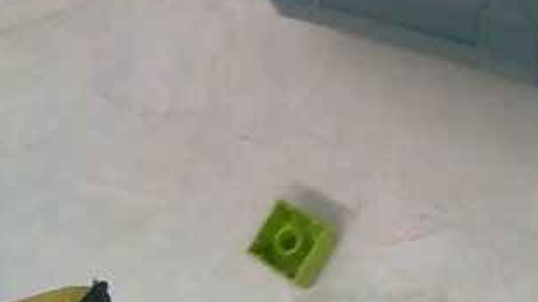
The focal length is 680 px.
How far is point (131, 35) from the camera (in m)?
0.458
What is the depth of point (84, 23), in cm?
47.8
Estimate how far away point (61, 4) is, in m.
0.495
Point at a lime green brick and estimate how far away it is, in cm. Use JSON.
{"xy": [295, 243], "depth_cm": 34.5}
